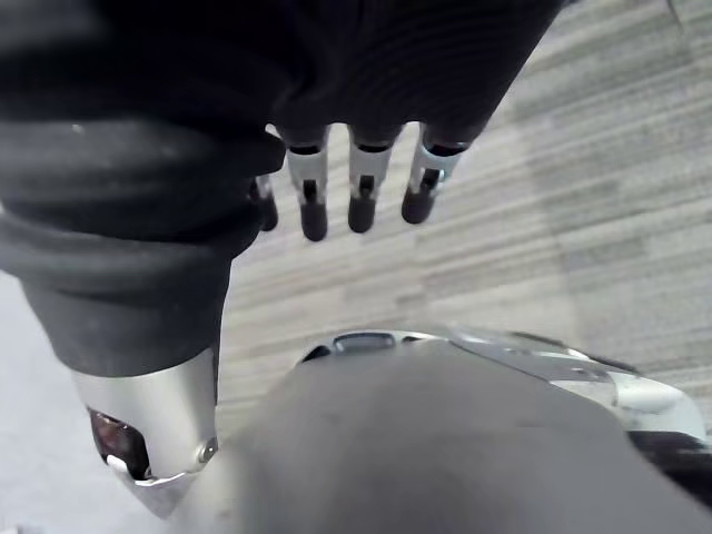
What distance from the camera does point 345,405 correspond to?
0.331ft

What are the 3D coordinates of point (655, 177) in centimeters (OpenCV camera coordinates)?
(42.4, -14.0, 45.7)

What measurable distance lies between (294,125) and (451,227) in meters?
0.543

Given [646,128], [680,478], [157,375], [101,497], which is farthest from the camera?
[101,497]

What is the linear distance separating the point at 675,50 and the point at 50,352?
1.028m

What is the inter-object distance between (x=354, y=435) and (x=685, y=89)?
26.35 inches

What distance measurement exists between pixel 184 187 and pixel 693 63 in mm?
712

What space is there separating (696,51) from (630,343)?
42.1 centimetres

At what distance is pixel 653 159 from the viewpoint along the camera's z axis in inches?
18.14

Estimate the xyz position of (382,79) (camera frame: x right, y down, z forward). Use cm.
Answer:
(0.6, -3.6, 6.1)

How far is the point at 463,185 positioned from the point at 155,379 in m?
0.587

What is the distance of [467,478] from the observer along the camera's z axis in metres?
0.072

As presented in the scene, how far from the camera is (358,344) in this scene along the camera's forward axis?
0.179m

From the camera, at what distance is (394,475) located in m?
0.073

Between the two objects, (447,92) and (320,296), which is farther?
(320,296)

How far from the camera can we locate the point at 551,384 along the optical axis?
0.136 meters

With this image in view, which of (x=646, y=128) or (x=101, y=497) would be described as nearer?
(x=646, y=128)

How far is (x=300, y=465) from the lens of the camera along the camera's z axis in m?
0.079

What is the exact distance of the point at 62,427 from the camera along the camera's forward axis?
0.511m

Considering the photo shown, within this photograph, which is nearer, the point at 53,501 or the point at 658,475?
the point at 658,475

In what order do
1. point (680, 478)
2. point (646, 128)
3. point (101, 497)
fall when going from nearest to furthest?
1. point (680, 478)
2. point (646, 128)
3. point (101, 497)

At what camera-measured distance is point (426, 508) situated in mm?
68

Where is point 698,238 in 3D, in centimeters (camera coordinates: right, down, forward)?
(45.5, -5.3, 42.8)
